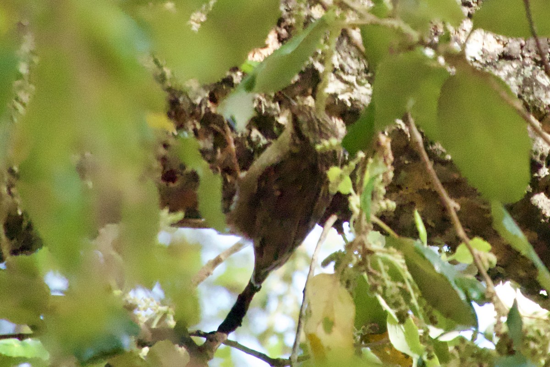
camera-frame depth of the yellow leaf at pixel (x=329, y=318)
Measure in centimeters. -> 28.2
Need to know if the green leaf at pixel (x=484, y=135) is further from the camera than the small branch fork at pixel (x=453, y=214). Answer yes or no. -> no
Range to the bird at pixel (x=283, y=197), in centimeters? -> 35.0
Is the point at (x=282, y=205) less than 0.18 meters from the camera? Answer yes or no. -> no
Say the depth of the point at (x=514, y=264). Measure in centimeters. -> 48.1
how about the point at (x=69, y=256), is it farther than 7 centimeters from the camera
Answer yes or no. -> yes
